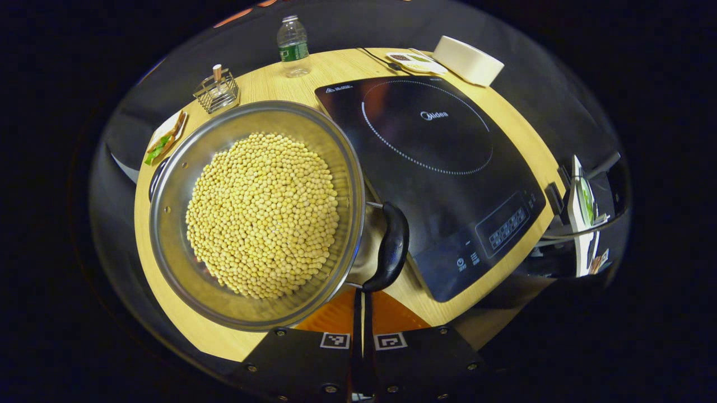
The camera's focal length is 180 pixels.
Prompt: Is it the case that the induction cooktop located at [425, 168] lies farther from the camera than the spot at pixel [378, 210]? (yes/no)
Response: no

Prompt: What's the z-distance of the spot at pixel [415, 286] from the camera in centimeters? Just the number.
Response: 18.1

Prompt: In this picture, how far from the camera is the spot at pixel [289, 187] in centimeters? Just the number.
Response: 19.9

Prompt: Find the depth of the spot at pixel [426, 183]. Answer in centimeters. Just the number.
Response: 16.4

Prompt: If I'm looking through this camera, how far away is the pot located at [263, 215] in centimeters? Just the number.
Response: 18.7

Prompt: Hey, which is nearer the camera, the spot at pixel [217, 232] or the black side handle located at [392, 246]?
Response: black side handle located at [392, 246]

Prompt: I want to know how far the pot located at [263, 215] is from the induction cooktop located at [425, 168]. Answer in centimeters. Just the number.
Response: 18.8

